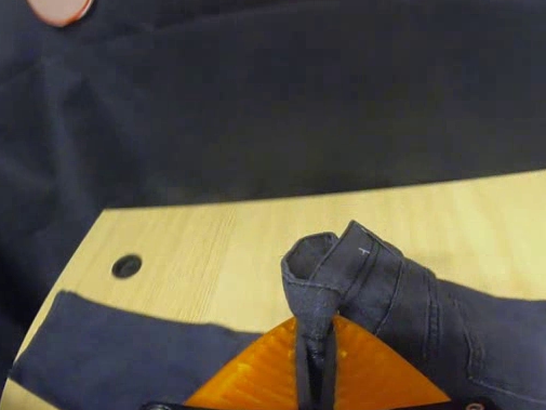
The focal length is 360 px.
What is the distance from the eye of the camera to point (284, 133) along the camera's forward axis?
48.9 centimetres

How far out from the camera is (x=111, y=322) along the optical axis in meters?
0.400

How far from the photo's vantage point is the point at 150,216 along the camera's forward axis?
0.606 meters

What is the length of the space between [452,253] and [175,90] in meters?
0.455

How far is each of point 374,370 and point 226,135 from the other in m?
0.464

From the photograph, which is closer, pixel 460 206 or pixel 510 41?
pixel 510 41

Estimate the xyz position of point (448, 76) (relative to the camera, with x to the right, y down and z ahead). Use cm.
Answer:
(21.8, -18.0, 36.5)

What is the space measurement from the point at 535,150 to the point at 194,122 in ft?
1.752

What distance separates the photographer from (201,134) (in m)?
0.524

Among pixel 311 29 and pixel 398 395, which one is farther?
pixel 311 29

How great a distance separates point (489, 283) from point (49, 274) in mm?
976

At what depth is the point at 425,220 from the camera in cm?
42.9

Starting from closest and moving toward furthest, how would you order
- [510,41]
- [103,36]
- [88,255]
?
[510,41]
[103,36]
[88,255]

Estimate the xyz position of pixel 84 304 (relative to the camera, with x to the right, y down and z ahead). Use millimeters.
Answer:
(-276, 170, 435)

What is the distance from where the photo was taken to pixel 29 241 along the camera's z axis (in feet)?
2.374

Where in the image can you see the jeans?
[336, 261]

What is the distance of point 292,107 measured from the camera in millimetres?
452

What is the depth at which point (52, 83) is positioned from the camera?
0.503 meters
